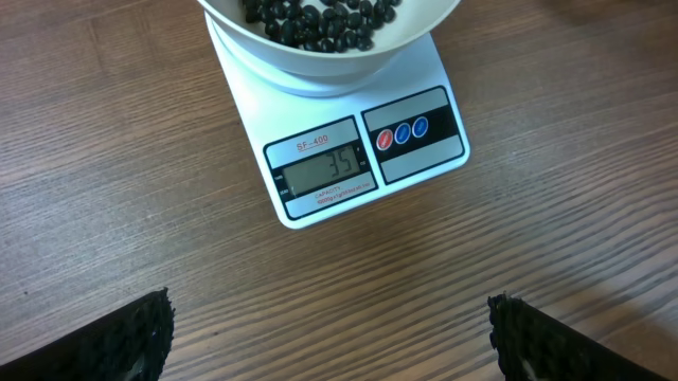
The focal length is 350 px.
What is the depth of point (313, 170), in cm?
23.9
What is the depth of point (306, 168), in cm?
23.8
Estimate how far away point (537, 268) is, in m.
0.278
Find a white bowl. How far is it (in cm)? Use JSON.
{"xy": [290, 61], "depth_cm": 17.5}
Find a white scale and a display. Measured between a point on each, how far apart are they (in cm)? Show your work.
White scale: pixel (354, 138), depth ≈ 24.3 cm
Display: pixel (328, 167), depth ≈ 24.1 cm
Gap in the image plane ≈ 2.8 cm
Depth gap = 24.3 - 24.1 = 0.2 cm
Straight-line distance = √(gap in the image plane² + depth gap²) = √(2.8² + 0.2²) = 2.8 cm
